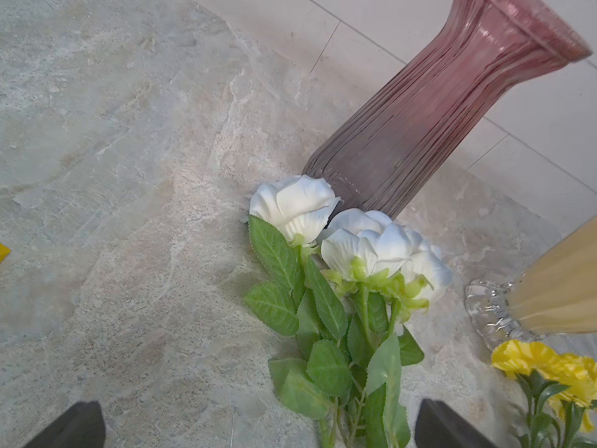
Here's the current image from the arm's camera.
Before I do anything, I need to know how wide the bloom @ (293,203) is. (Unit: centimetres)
The bloom @ (293,203): about 5.6 cm.
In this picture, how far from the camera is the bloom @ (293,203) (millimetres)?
261 mm, roughly.
